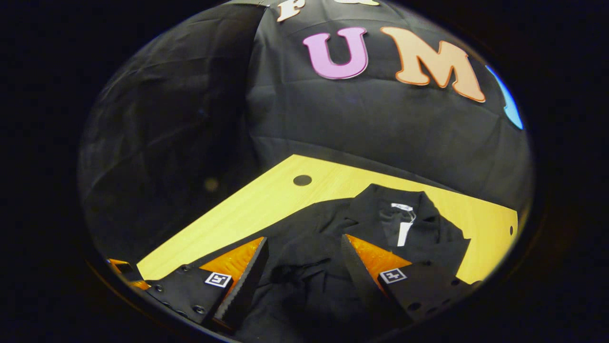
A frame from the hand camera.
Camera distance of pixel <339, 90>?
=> About 494 mm from the camera.
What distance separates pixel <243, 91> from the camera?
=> Roughly 760 mm.
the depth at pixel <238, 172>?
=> It's about 921 mm away.
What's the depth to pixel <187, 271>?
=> Estimated at 63 mm.
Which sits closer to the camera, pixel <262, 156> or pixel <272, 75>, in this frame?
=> Pixel <272, 75> sits closer.
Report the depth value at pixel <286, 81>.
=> That's 605 mm.
